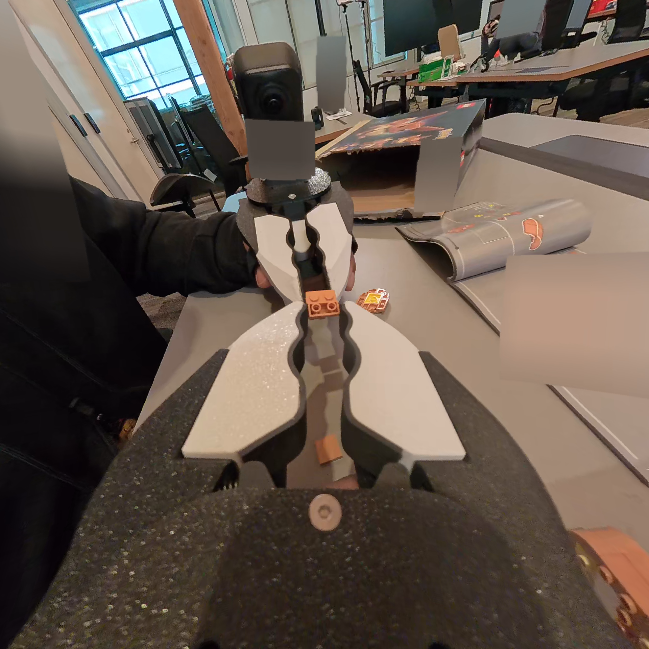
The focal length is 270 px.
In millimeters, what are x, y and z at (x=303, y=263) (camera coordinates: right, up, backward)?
(-19, 56, -250)

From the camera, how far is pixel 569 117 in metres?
2.800

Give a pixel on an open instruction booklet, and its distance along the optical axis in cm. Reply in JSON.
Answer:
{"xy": [499, 238], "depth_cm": 25.4}

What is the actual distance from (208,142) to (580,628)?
240.4 cm

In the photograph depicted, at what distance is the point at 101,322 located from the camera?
0.288 m

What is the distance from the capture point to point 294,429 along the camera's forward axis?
0.070 meters

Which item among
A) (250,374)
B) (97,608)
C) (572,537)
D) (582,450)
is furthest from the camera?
(582,450)

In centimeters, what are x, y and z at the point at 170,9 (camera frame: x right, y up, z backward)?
(-234.2, 477.3, -413.2)

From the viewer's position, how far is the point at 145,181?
10.476ft

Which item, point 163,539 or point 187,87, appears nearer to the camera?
point 163,539

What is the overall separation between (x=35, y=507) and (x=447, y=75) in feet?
13.284

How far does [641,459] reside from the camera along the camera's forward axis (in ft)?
0.469

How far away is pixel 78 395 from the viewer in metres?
0.243

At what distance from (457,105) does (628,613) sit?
710mm

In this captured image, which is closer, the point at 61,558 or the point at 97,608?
the point at 97,608

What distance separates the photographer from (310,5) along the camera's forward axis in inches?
177.82

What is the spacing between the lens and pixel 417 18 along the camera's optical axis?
4298 mm

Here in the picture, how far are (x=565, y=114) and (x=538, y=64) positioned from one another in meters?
1.420
